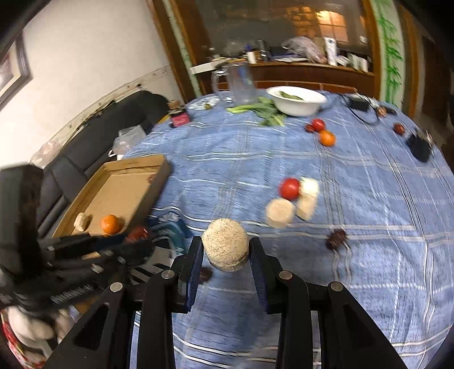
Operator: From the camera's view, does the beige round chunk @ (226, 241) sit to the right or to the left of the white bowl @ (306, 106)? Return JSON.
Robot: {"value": "left"}
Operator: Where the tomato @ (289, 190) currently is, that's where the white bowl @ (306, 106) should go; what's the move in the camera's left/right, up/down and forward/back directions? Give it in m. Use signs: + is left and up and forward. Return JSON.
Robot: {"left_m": 0.110, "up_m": -0.200, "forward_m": -0.127}
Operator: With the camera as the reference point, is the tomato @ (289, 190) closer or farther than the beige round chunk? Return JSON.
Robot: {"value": "farther"}
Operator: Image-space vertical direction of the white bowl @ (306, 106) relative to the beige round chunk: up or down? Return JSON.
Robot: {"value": "up"}
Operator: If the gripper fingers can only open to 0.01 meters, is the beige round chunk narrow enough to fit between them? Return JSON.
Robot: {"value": false}
